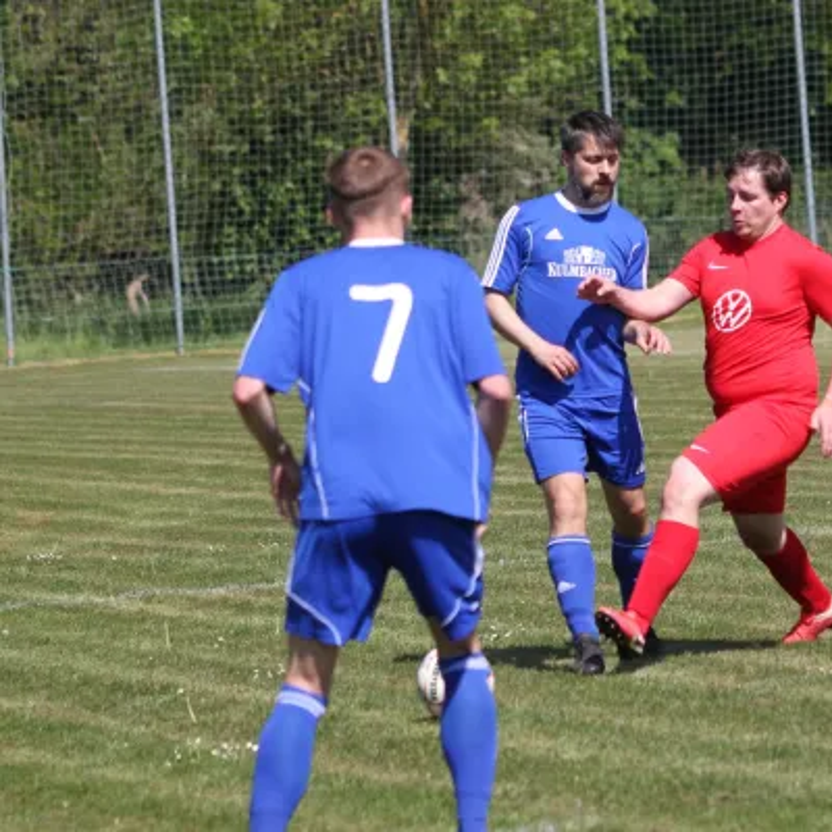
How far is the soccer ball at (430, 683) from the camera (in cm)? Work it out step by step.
Opposite edges: (424, 654), (439, 716)
True size: about 20.1 cm
Size in the image = sqrt((439 - 424)^2 + (716 - 654)^2) = 64 px
Focal length: about 4680 px
Depth = focal length * true size / size in the image = 4680 * 20.1 / 64 = 1469.8 cm
